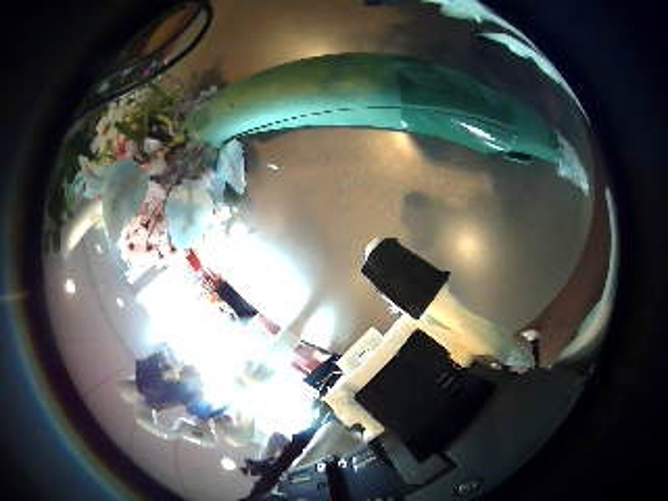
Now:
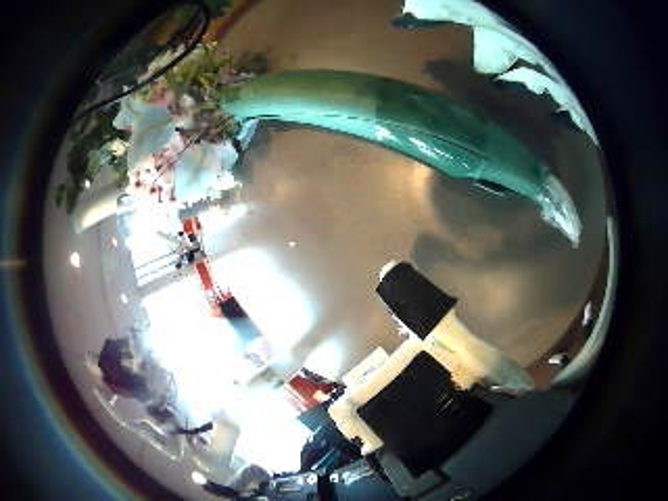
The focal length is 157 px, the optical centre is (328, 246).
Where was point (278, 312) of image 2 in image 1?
[278, 306]
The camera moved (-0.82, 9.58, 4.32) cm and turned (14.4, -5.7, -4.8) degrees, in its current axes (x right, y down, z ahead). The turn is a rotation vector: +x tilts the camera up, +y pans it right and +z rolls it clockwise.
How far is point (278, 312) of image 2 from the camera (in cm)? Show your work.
In image 1: (278, 306)
Lens distortion: small
Corrected for the turn = (278, 306) rotated by (-14.4, 5.7, 4.8) degrees = (282, 350)
Shift in y = 350 - 312 = 38 px
Pixels from centre = 350 - 246 = 104 px
Depth = (focal length * move down - pixels from centre * move ahead) / shift = (157 * 9.58 - 104 * 4.32) / 38 = (1504.06 - 449.28) / 38 = 1054.78 / 38 = 27.8 cm
